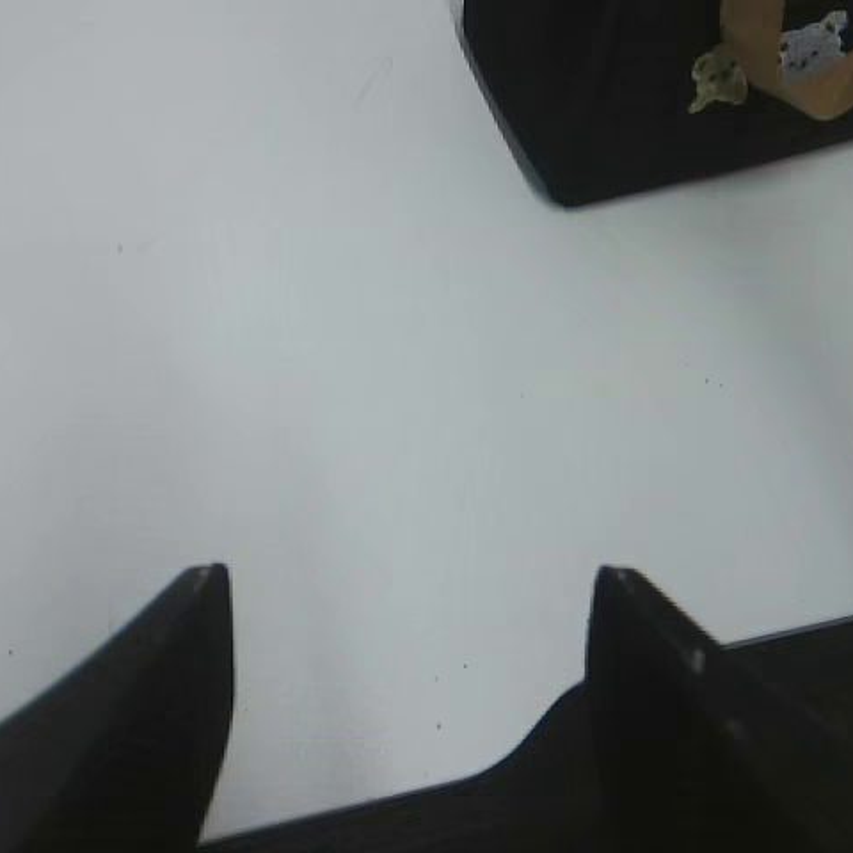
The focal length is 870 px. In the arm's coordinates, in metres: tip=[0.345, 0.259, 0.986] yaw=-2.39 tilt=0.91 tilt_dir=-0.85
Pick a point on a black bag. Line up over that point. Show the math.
Black bag: at (608, 107)
Going straight down, the gripper lands at: (373, 815)
Offset right in the image ≈ 0.106 m
Offset up in the image ≈ 0.302 m
Image right, in the arm's axes = (cos(yaw), sin(yaw)) = (cos(-2.39), sin(-2.39)) = (-0.731, -0.683)
Image up, in the arm's axes = (-sin(yaw), cos(yaw)) = (0.683, -0.731)
Move = offset right × image right + offset up × image up = 0.106 × (-0.731, -0.683) + 0.302 × (0.683, -0.731) = (0.129, -0.293) m
Target = tip + move = (0.345, 0.259) + (0.129, -0.293) = (0.474, -0.034) m
Distance to move = √(0.129² + (-0.293)²) = 0.320 m
Lined up to begin with (within 0.02 m)? 0.320 ≥ 0.02, so no
